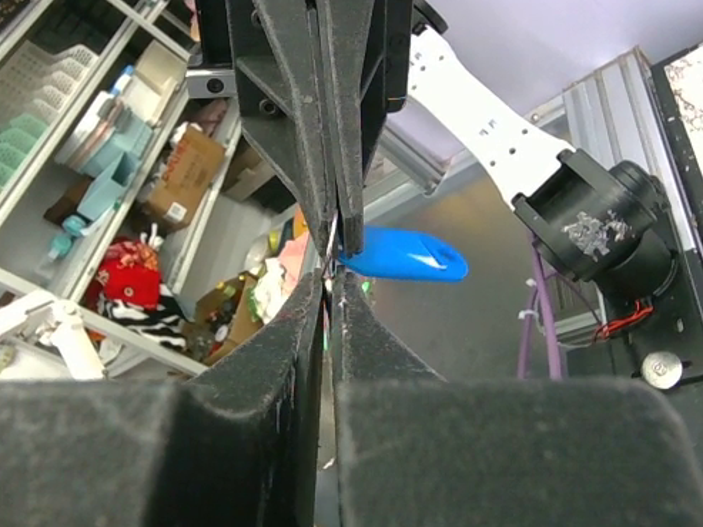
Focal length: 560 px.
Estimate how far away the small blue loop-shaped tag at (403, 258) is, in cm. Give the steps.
Real span ≈ 1.3 cm
Opposite edges: (401, 278), (406, 231)
Span in pixels = sqrt((406 - 401)^2 + (278 - 231)^2) = 47 px
Distance from the camera = focal length * real span / span in pixels = 560 * 1.3 / 47 = 15.5 cm
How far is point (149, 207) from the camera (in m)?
2.14
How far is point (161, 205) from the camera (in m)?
2.16
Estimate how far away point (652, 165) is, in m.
0.54
